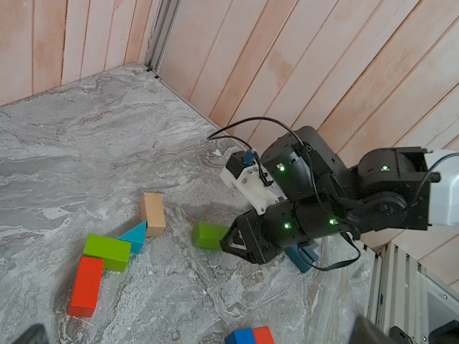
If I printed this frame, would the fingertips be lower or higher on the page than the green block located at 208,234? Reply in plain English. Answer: The fingertips are lower in the frame.
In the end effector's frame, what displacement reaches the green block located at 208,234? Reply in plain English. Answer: It's 1.5 cm to the right, 25.4 cm down and 34.0 cm forward.
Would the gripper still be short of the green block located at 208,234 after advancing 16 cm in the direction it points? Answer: yes
